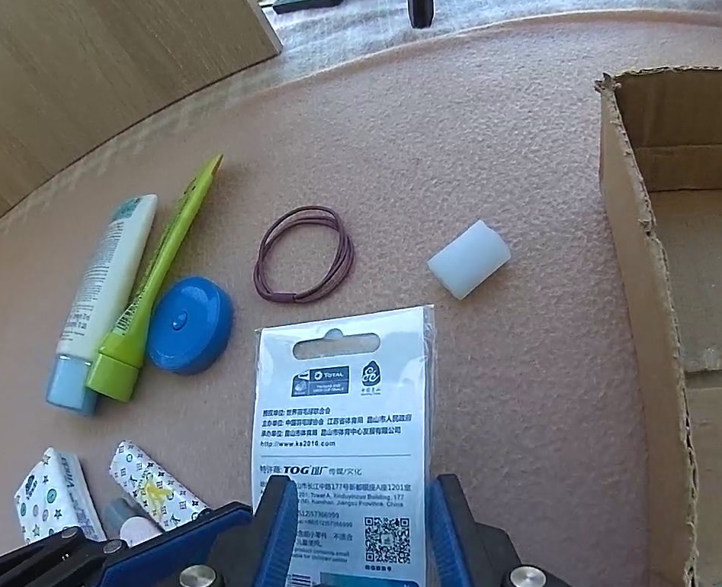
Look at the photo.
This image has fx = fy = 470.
Which sits closer to the camera, the spot at pixel (361, 37) or the spot at pixel (316, 417), in this frame?
spot at pixel (316, 417)
please estimate depth for the spot at pixel (659, 479)
Give it in cm.
10.6
If you measured from the camera, would the spot at pixel (593, 344) or the spot at pixel (200, 243) be closer?
spot at pixel (593, 344)
Tell me the distance from the viewpoint to the spot at pixel (456, 186). Give it in cm.
20.2
From where this photo was taken, how far away is the spot at pixel (221, 453)? Give it in cm.
19.0
